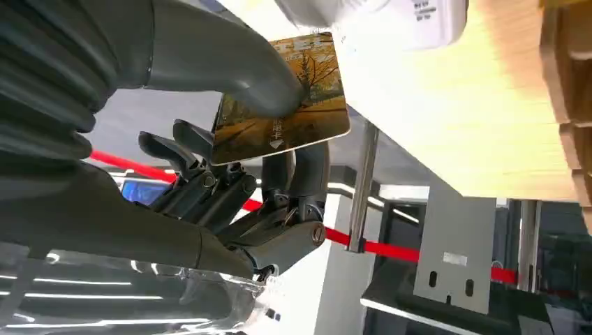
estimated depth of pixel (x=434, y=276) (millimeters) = 931
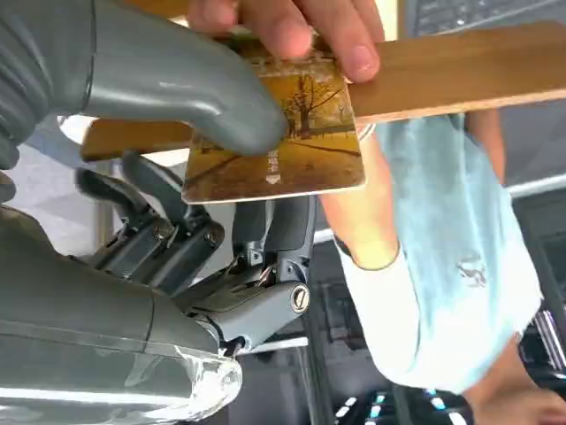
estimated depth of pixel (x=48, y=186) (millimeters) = 2085
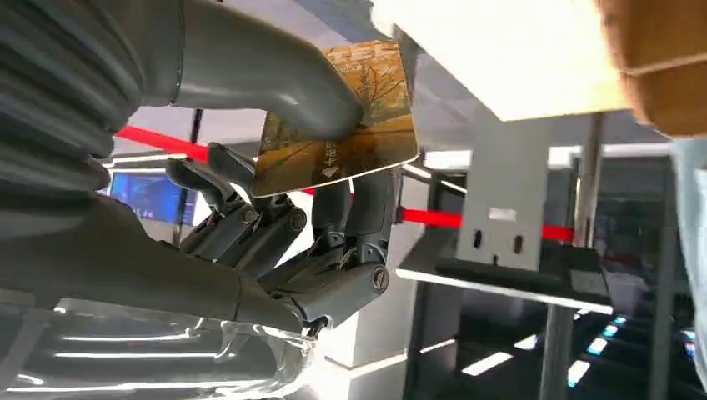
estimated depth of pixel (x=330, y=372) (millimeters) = 3021
